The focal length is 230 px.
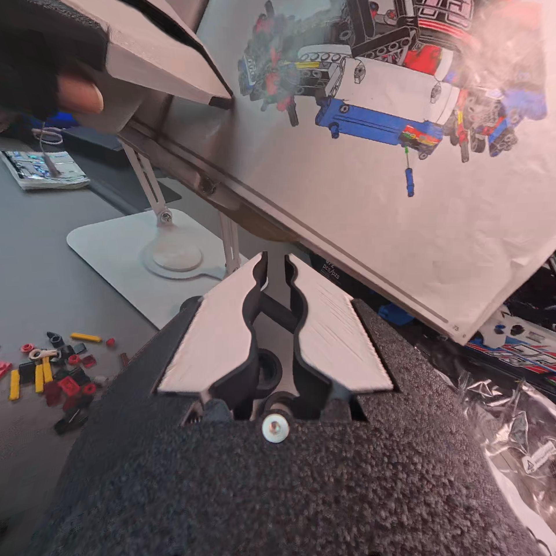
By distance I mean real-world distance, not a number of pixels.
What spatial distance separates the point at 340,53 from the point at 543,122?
0.092m

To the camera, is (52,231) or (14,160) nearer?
(52,231)

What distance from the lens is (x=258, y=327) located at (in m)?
0.288

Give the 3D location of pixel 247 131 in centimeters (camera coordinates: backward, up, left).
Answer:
(-12.8, 8.0, 1.7)

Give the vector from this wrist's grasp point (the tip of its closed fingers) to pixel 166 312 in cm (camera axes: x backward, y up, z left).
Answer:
(-10.5, -5.3, 12.3)

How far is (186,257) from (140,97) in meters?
0.216

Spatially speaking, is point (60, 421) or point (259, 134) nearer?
point (259, 134)

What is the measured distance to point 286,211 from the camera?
12.6 centimetres

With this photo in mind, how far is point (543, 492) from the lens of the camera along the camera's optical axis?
20.1 cm

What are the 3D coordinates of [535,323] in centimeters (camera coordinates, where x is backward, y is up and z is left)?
(-23.0, -4.5, -25.4)

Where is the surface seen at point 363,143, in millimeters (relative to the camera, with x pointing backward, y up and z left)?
(-112, 64, -41)

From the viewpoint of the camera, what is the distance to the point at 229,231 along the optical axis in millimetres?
242

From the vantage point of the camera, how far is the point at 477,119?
0.103 meters

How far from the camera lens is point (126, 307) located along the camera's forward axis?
0.824ft

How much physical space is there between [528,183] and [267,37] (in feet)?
0.466

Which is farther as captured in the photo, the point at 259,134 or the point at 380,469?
the point at 259,134

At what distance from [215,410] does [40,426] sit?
0.664ft

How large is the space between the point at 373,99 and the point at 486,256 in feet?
0.304

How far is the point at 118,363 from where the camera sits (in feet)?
0.692

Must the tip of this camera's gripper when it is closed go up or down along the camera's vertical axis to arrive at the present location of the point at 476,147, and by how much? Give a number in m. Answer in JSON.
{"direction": "up", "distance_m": 0.044}

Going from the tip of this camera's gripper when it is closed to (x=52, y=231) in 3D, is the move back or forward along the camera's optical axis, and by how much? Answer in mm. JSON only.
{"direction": "forward", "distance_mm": 137}

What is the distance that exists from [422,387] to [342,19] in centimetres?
15.5

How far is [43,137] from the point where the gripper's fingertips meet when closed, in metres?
0.565

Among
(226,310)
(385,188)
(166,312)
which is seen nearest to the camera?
(226,310)

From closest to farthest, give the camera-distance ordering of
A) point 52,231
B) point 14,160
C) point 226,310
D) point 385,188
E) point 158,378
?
point 158,378 → point 226,310 → point 385,188 → point 52,231 → point 14,160

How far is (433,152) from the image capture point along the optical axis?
108 mm

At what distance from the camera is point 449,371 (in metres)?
0.300
